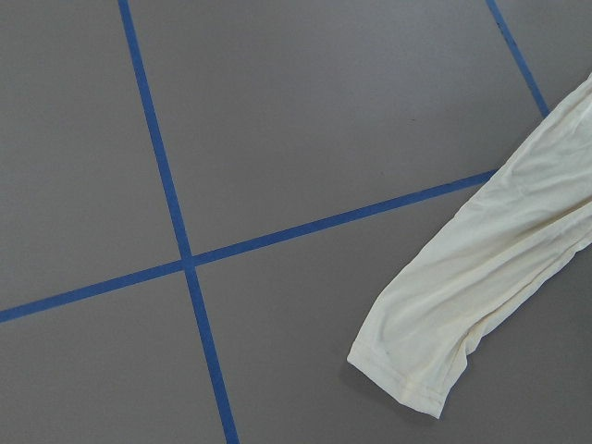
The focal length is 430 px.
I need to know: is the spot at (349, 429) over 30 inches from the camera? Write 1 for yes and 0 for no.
0

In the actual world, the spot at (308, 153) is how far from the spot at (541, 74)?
Roughly 27.7 centimeters.

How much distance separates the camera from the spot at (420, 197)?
Roughly 42.5 centimeters.

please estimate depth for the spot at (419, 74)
Roughly 46.1 centimeters.

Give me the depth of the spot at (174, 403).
Roughly 36.2 centimeters.

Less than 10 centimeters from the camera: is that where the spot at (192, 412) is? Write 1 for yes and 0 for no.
0

